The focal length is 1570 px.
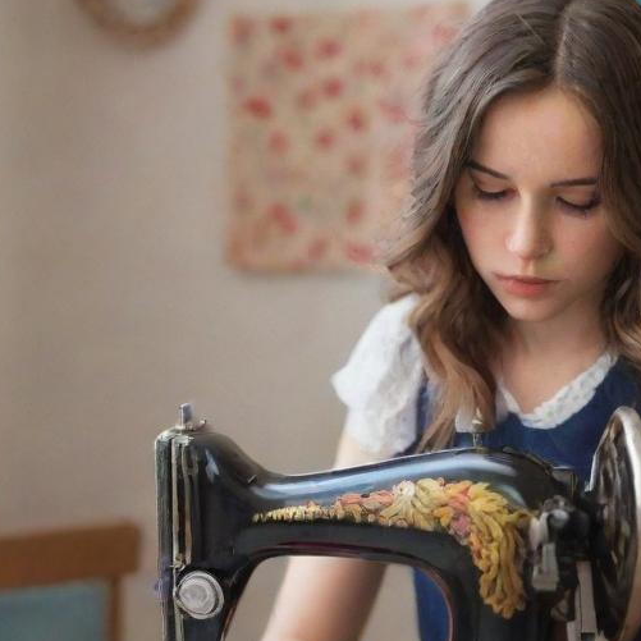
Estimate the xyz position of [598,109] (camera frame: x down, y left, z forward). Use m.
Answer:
(-0.20, -0.26, 1.48)

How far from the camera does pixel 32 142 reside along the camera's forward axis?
3608 mm

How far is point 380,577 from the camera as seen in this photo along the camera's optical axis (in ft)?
5.95

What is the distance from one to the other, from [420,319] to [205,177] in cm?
185

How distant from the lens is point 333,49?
3401 mm

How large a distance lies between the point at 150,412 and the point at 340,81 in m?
0.85

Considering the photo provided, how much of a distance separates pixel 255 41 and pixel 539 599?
7.89 ft

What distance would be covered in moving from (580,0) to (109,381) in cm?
218

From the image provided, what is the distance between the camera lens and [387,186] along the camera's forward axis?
335 centimetres

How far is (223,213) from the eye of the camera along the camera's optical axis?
348cm

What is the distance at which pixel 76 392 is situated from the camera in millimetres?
3571

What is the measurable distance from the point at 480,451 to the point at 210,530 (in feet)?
0.80

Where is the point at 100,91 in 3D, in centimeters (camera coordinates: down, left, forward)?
(-52, 50, 359)

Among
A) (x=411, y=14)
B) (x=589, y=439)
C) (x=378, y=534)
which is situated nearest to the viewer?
(x=378, y=534)

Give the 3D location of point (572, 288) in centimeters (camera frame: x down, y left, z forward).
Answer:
(-3, -25, 156)

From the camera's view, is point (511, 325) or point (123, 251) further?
point (123, 251)

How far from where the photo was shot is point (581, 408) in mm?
1682

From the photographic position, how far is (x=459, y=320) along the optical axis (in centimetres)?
172

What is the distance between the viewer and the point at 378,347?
6.00 ft

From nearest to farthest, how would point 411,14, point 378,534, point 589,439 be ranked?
point 378,534 → point 589,439 → point 411,14

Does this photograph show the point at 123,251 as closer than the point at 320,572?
No

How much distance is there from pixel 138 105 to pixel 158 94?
0.17ft

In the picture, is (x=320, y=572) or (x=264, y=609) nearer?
(x=320, y=572)
